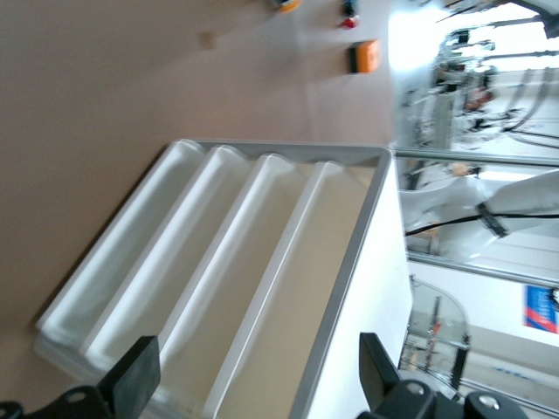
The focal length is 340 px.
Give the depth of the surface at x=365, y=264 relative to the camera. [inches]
11.1 inches

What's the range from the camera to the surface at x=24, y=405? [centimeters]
33.4 centimeters

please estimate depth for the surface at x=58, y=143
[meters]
0.329 meters

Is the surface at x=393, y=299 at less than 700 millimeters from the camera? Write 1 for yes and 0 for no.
1

